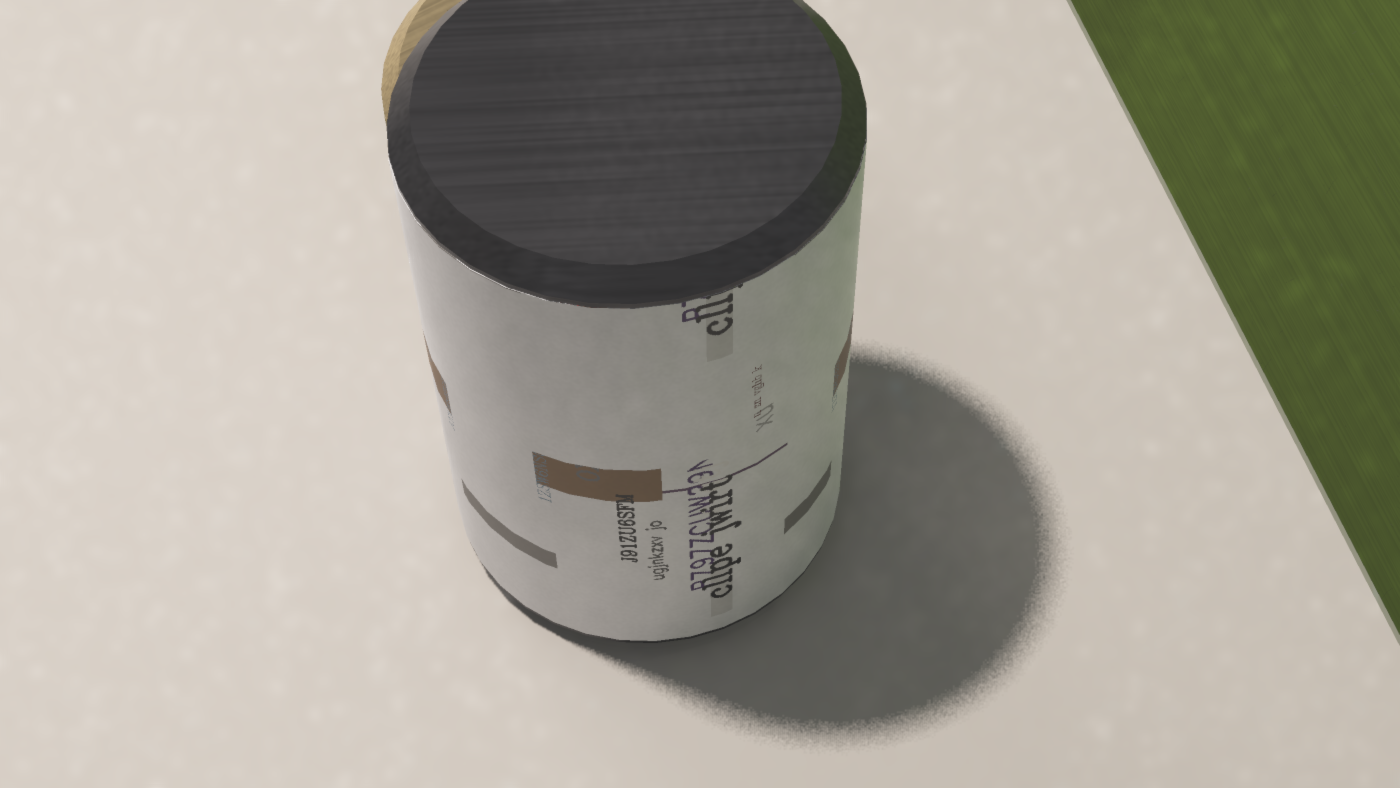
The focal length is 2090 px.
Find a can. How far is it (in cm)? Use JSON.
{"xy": [636, 295], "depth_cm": 30.0}
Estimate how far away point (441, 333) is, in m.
0.332
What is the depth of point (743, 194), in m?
0.307
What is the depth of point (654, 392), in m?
0.319
